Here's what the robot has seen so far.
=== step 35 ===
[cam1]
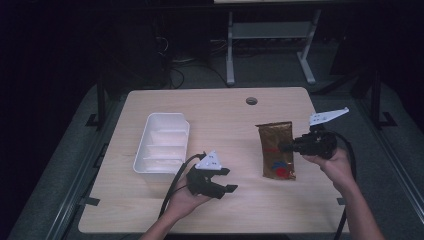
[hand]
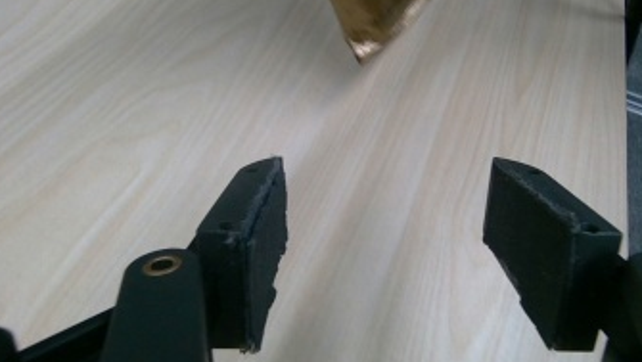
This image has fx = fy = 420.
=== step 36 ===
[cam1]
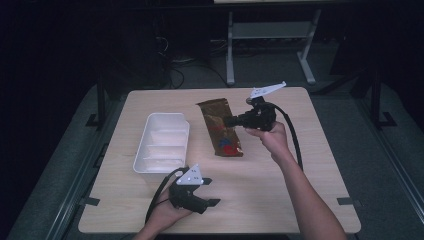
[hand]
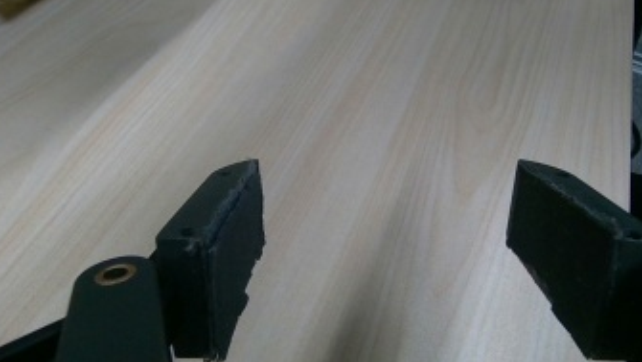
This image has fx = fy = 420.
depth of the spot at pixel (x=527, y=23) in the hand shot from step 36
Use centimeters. 23.0 centimetres.
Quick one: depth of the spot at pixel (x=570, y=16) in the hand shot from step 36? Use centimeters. 23.5 centimetres.
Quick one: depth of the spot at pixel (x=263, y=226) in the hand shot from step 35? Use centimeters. 8.3 centimetres.
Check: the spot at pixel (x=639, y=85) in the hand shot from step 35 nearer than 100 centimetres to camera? Nope.
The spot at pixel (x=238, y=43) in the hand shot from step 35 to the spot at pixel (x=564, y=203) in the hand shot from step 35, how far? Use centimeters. 22.0 centimetres.
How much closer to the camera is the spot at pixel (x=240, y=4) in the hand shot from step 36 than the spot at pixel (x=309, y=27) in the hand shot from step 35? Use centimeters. 3.7 centimetres.
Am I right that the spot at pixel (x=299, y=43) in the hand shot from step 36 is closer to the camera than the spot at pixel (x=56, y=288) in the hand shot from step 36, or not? Nope.
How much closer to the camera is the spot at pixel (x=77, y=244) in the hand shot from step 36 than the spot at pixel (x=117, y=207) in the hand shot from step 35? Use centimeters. 3.3 centimetres.
